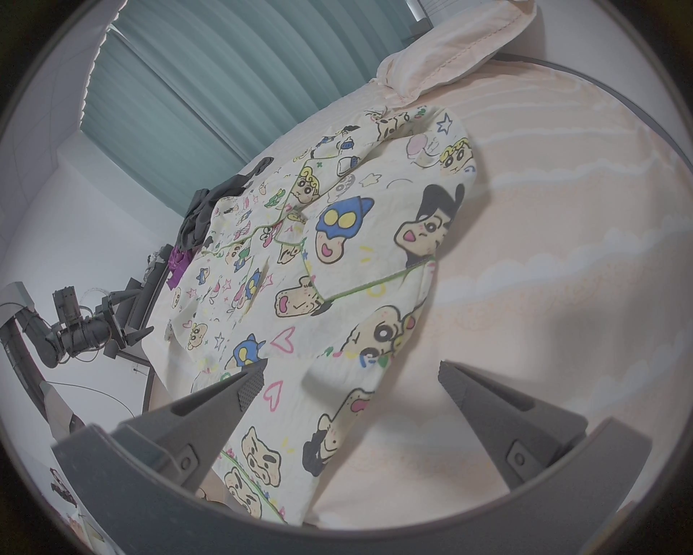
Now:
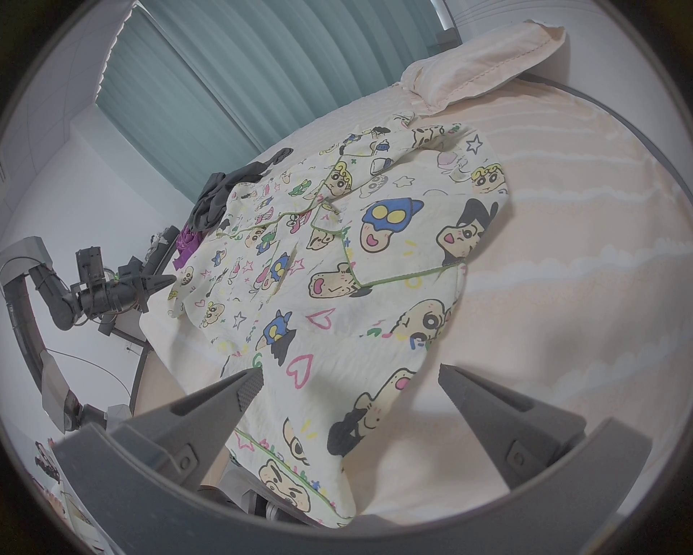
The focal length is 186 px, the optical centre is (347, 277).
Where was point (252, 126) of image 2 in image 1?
[236, 138]
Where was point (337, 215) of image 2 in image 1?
[304, 224]
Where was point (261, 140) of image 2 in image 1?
[246, 151]
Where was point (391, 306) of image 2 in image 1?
[349, 325]
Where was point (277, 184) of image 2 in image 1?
[255, 196]
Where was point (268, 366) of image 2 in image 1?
hidden
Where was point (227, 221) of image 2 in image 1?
[211, 238]
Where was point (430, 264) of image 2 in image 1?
[392, 268]
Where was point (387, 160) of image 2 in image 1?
[353, 159]
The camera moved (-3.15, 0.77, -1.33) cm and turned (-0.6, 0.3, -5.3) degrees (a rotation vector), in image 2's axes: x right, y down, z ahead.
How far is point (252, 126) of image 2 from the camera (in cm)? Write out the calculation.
Match in image 1: (236, 138)
Lens distortion: too large to triangulate
Depth ≈ 125.4 cm
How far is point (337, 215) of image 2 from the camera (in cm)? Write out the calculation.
Match in image 1: (304, 224)
Lens distortion: small
Without the rotation = (304, 224) rotated by (0.6, -0.3, 5.3) degrees = (308, 218)
Parallax in x = 308 − 337 = -29 px
Pixels from centre = 308 − 347 = -39 px
Depth = (focal length × move right − pixels from centre × move ahead) / parallax = (186 × (-3.15) − (-39) × (-1.33)) / (-29) = (-585.9 − 51.87) / (-29) = -637.77 / (-29) = 22.0 cm
